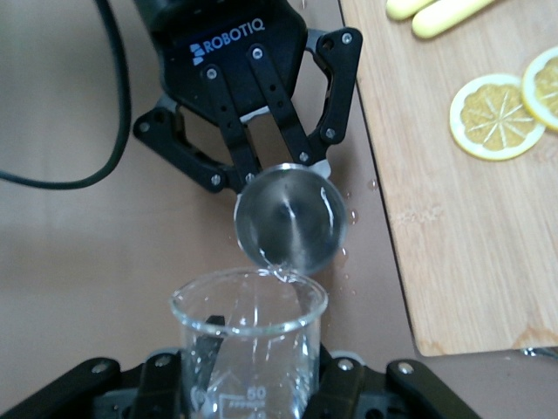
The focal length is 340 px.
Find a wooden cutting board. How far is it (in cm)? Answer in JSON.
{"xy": [473, 223], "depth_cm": 22.1}
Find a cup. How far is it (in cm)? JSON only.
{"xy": [248, 320], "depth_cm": 15.4}
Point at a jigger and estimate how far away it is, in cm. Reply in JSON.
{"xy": [289, 211], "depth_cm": 16.0}
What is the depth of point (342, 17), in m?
0.284
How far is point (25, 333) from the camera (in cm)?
34.1
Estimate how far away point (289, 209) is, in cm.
16.0
